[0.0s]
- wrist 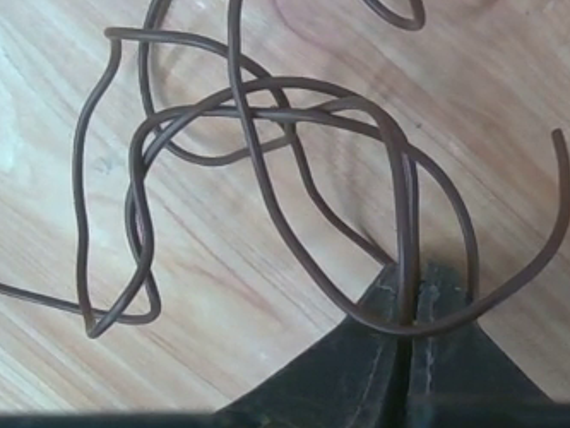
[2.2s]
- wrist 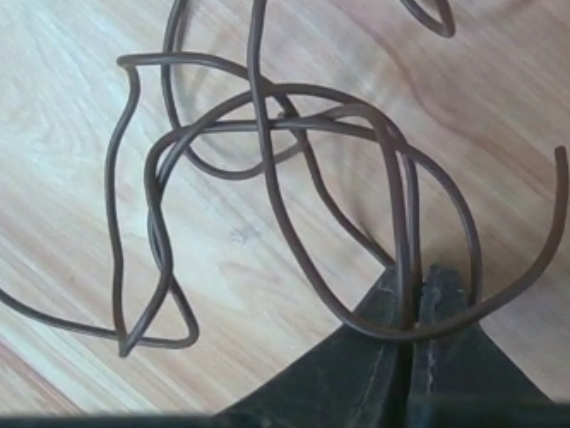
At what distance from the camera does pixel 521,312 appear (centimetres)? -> 14.1 centimetres.
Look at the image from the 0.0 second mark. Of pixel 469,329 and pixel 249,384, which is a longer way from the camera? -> Pixel 249,384.
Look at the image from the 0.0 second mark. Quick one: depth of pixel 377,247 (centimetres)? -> 15.2 centimetres.
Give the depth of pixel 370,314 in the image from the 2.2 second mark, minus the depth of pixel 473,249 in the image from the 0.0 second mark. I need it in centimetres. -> -2.5 centimetres.
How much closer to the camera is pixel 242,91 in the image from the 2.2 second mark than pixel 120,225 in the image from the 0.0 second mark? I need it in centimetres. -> 3.1 centimetres.
